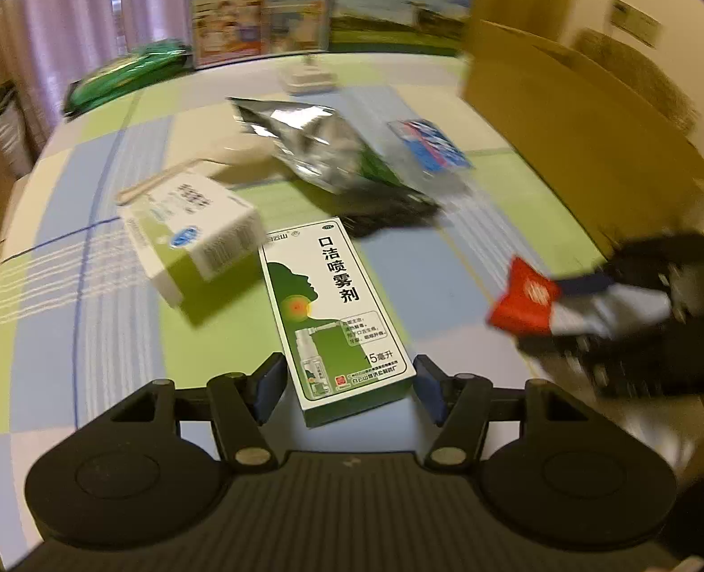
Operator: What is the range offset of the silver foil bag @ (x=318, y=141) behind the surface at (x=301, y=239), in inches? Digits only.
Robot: 2.4
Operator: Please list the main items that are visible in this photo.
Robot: The photo shows two green and white boxes, a silver foil bag, a green package, a blue packet, a small red packet, a brown cardboard box and black gripper parts on a table with a checked cloth.
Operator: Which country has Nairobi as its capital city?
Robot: Nairobi is the capital city of Kenya.
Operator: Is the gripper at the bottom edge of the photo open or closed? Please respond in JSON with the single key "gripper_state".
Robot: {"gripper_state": "open"}
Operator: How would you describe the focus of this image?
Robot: The image is moderately sharp around the centre, while the right side and the background appear blurred.
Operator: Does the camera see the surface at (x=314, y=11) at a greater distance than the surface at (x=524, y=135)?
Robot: yes
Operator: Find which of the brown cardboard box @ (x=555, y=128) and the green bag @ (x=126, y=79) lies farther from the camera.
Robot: green bag
